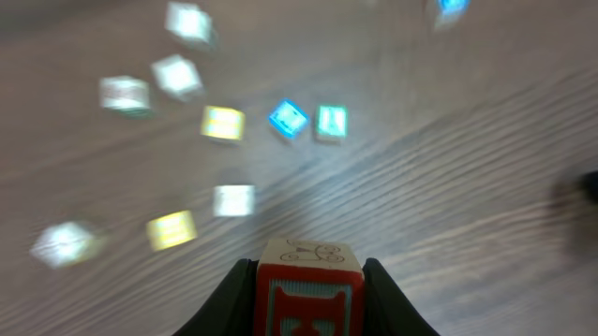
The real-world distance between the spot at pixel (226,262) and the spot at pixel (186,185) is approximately 4 inches.
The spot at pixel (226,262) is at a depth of 13 inches.
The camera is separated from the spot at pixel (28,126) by 14 inches.
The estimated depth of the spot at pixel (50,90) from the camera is 14 inches.
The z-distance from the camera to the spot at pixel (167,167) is 13 inches.
